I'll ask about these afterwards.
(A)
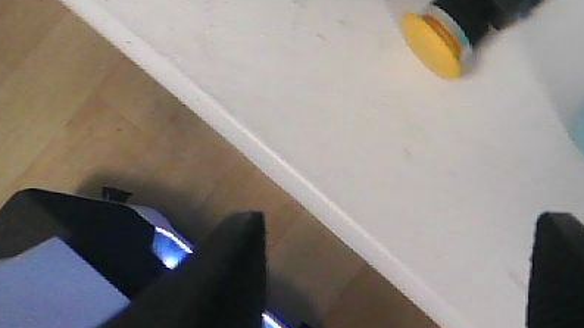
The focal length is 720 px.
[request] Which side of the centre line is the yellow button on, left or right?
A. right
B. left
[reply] A
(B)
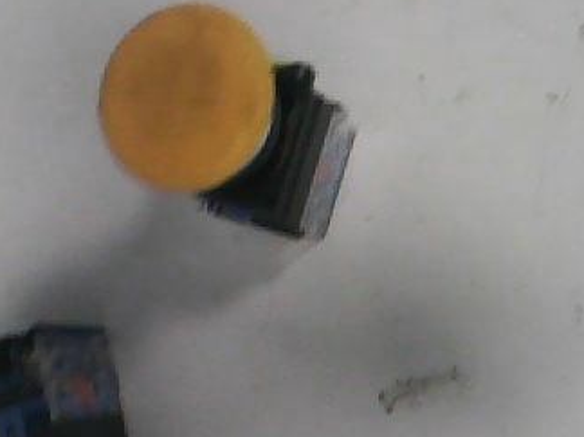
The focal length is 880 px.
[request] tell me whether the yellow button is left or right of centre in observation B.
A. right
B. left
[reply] B
